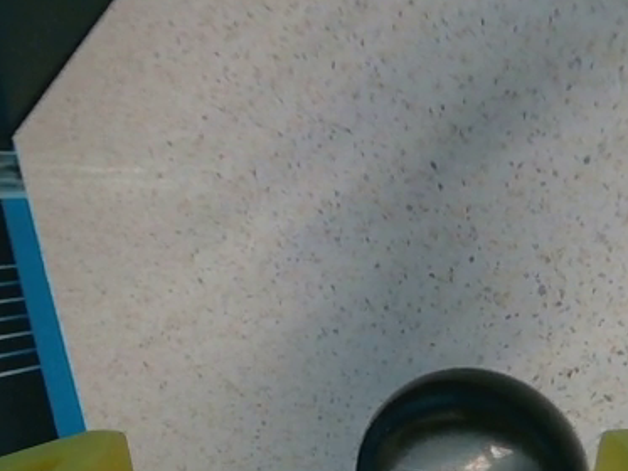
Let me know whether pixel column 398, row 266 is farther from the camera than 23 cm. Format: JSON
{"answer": true}
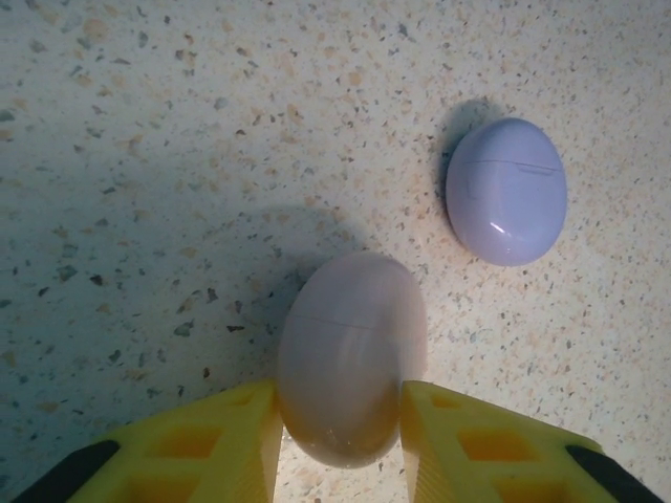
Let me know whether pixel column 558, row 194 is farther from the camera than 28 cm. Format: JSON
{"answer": false}
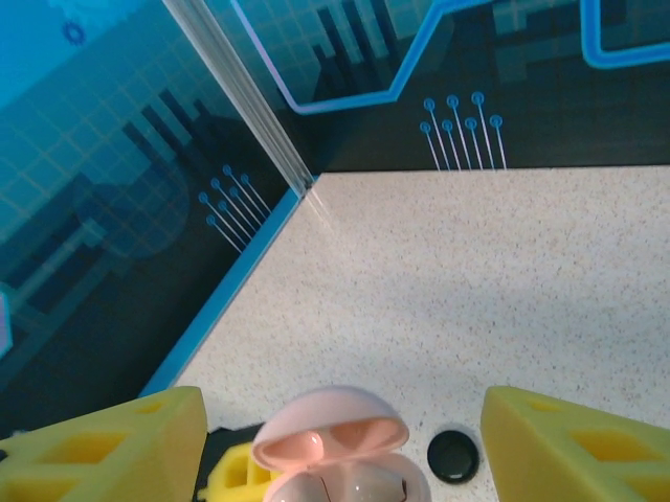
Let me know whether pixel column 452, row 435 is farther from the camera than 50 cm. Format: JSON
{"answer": false}
